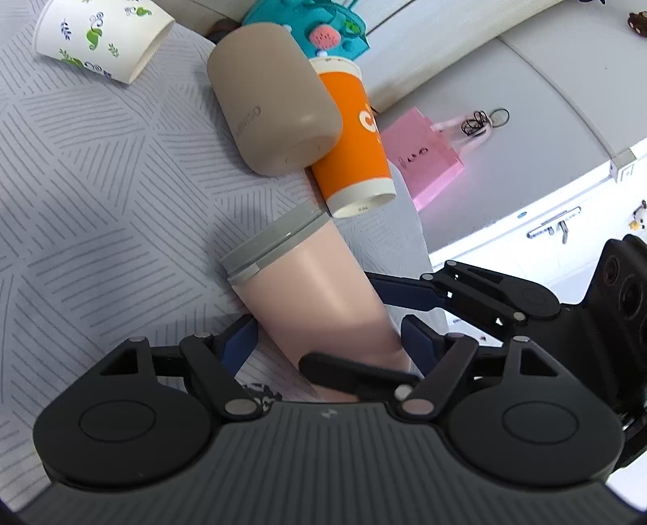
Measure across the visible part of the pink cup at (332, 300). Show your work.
Real size ≈ 5.3 cm
Edges: (272, 337), (367, 279)
Size in pixels = √((367 - 272)² + (337 - 279)²) = 111 px
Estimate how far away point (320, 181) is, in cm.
24.5
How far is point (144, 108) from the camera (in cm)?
15.1
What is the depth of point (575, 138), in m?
0.604
